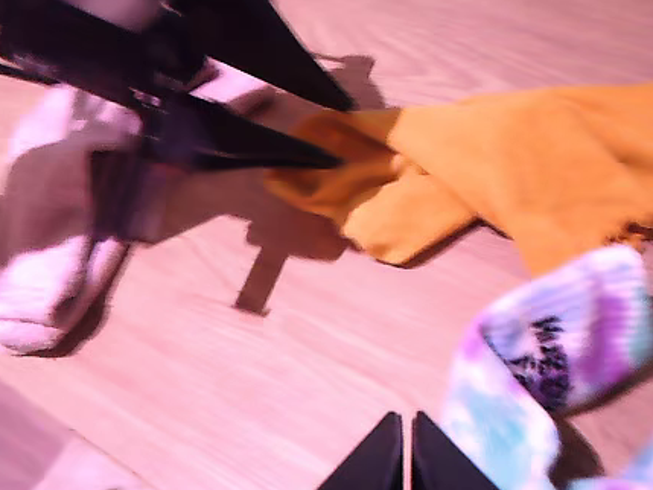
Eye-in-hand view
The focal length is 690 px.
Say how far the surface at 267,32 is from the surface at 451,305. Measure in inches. About 6.1 in.
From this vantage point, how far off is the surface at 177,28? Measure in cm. Roughly 29.7 cm.
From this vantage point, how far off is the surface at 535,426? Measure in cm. About 23.8 cm.
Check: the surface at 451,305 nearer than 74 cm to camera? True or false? True
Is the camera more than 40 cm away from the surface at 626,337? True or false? False
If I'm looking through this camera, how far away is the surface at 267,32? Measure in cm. Estimated at 32.8 cm.
